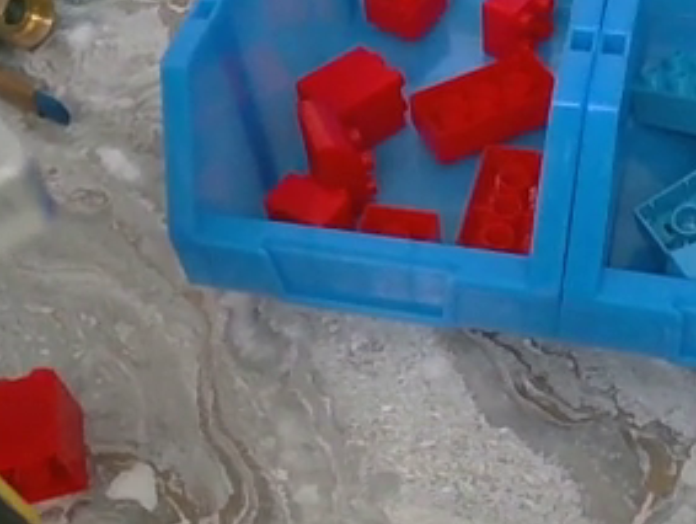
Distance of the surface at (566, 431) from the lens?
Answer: 14.3 in
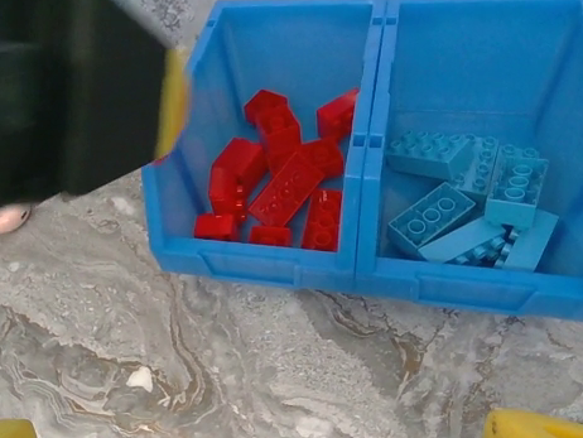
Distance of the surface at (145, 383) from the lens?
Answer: 14.1 in
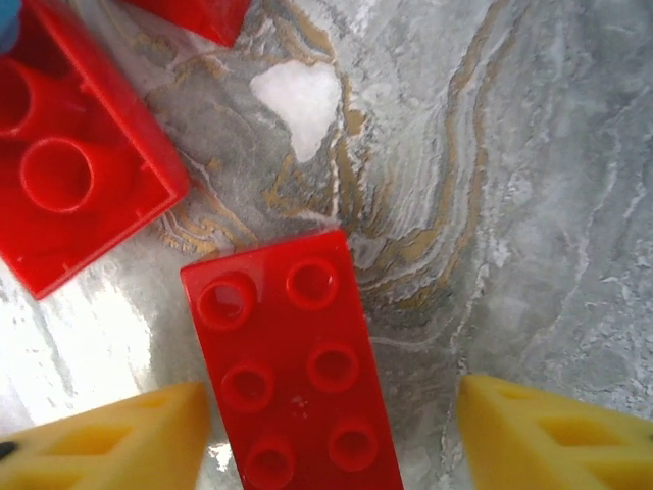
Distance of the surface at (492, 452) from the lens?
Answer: 2.9 in
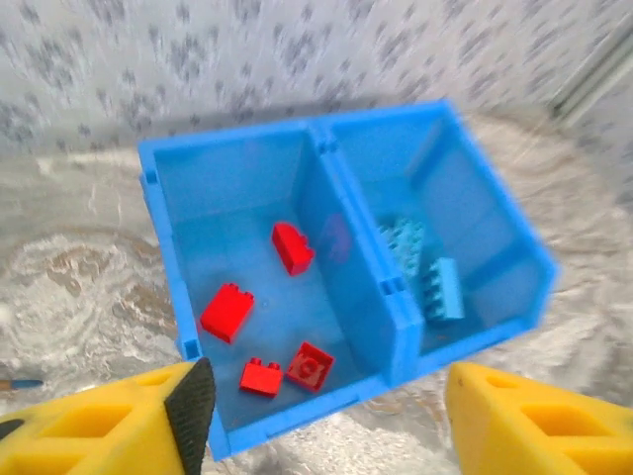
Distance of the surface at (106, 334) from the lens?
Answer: 13.3 in
